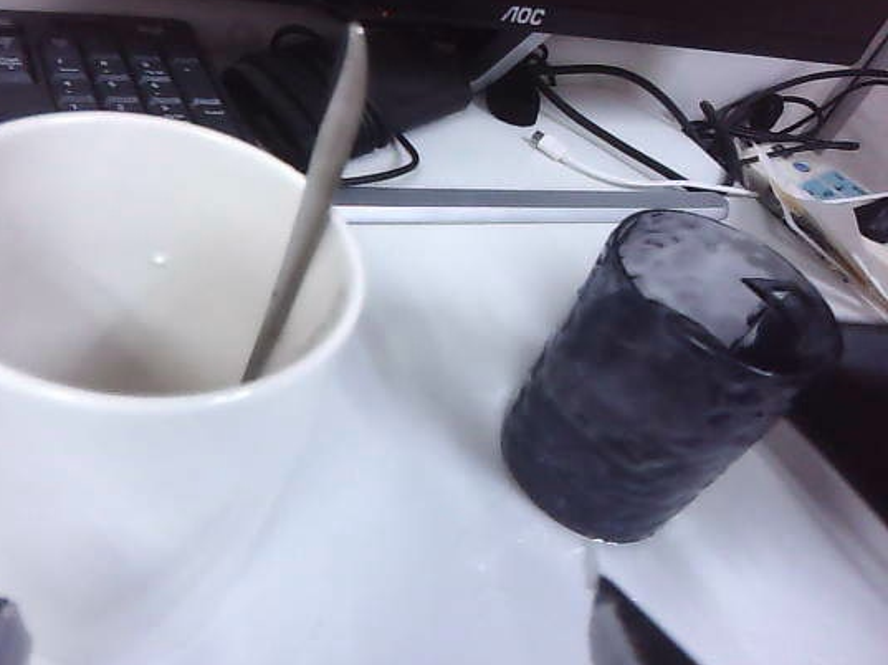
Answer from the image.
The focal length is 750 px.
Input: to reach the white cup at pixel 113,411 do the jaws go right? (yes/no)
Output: No.
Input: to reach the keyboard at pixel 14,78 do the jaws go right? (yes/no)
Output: No.
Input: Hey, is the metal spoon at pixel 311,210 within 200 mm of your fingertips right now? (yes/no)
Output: Yes.
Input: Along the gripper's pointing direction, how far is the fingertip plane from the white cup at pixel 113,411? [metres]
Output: 0.027 m ahead.
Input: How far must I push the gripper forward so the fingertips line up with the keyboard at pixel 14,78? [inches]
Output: Around 10.8 in to go.
